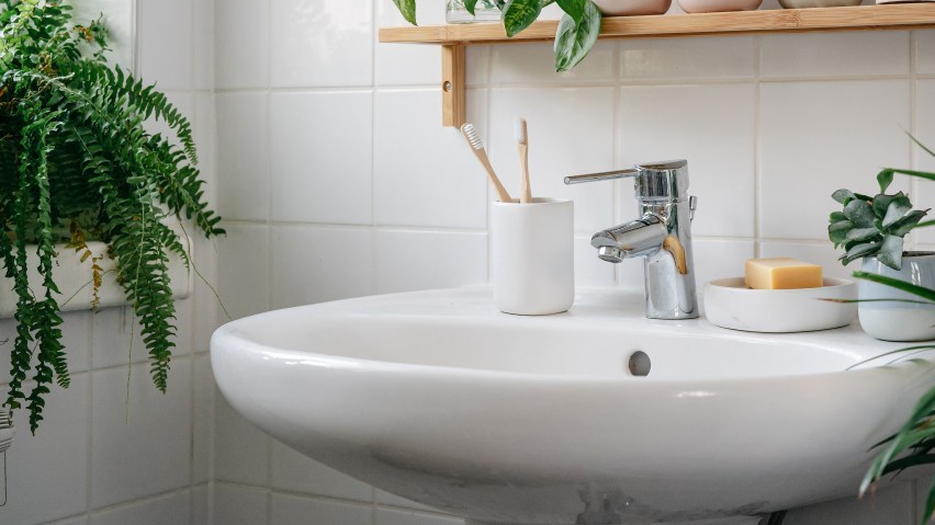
Question: What's the real length of the white ceramic toothbrush holder, longest dimension? Reply in plain English.
Answer: I'd put the white ceramic toothbrush holder at 0.4 feet.

Question: Give the true size of the white soap dish along its longest axis. Reply in plain English.
Answer: 0.4 feet or so.

Question: check: width of the white ceramic toothbrush holder < 0.4 feet? Return a boolean.
Answer: True

